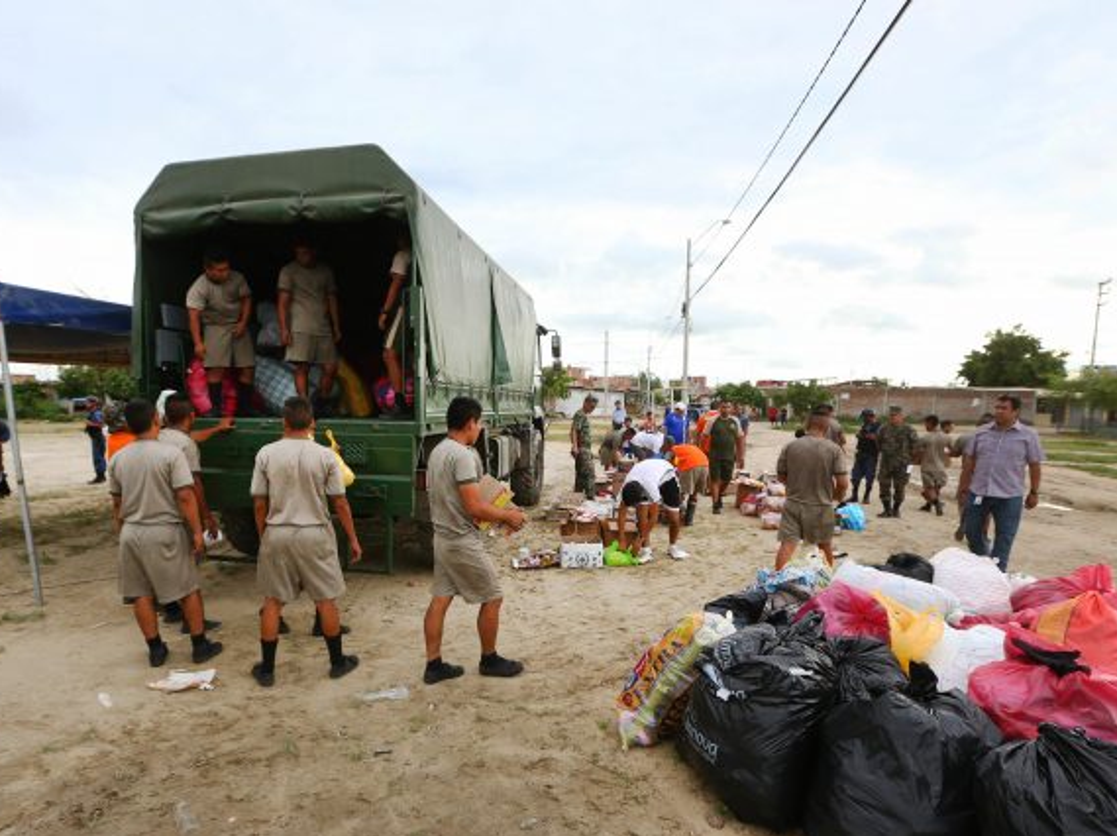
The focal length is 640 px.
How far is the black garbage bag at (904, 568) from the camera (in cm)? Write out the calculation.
Edges: (880, 565), (933, 581)
Real size ~ 34.3 cm
Size in the image = sqrt((933 - 880)**2 + (581 - 565)**2) = 55 px
Depth = focal length * real size / size in the image = 640 * 34.3 / 55 = 399.1 cm
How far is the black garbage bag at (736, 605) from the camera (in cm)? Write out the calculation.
Edges: (704, 610), (767, 596)
Real size ~ 35.5 cm
Size in the image = sqrt((767 - 704)**2 + (610 - 596)**2) = 65 px
Depth = focal length * real size / size in the image = 640 * 35.5 / 65 = 349.5 cm
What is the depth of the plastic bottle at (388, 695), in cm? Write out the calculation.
Edges: (361, 697), (409, 691)
Real size ~ 26.3 cm
Size in the image = sqrt((409 - 361)**2 + (697 - 691)**2) = 48 px
Depth = focal length * real size / size in the image = 640 * 26.3 / 48 = 350.7 cm
